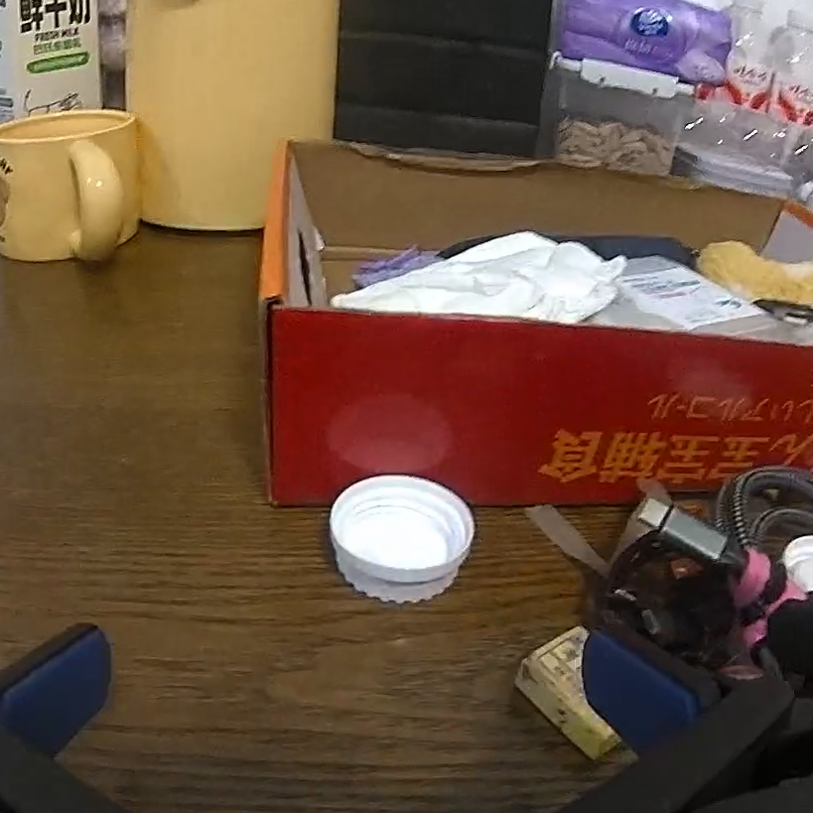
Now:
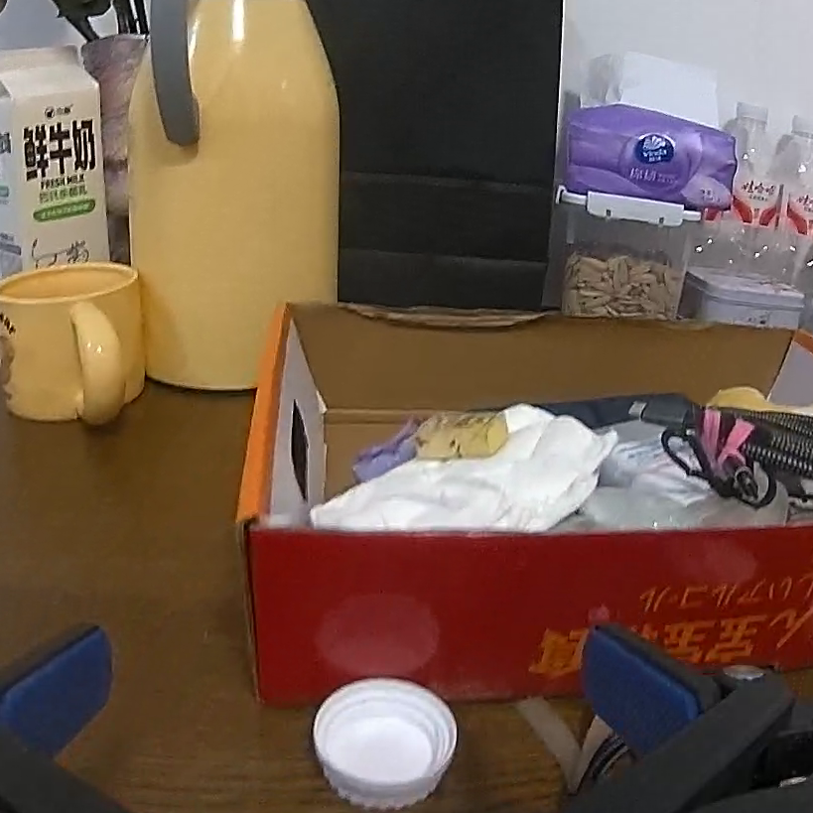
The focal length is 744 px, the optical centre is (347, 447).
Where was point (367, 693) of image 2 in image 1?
[383, 489]
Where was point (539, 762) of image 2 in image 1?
[554, 564]
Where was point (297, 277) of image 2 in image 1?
[295, 123]
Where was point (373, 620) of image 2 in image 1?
[391, 409]
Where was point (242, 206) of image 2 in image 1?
[243, 50]
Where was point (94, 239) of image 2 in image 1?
[87, 92]
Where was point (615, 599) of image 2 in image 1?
[626, 406]
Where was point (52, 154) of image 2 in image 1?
[47, 7]
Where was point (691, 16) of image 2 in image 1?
out of view
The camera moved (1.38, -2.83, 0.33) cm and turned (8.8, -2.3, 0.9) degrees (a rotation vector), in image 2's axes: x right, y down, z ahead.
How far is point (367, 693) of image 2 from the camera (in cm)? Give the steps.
Match in image 1: (383, 489)
Lens distortion: too large to triangulate
Depth ≈ 21.6 cm
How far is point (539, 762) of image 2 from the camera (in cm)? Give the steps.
Match in image 1: (554, 564)
Lens distortion: too large to triangulate
Depth ≈ 21.0 cm
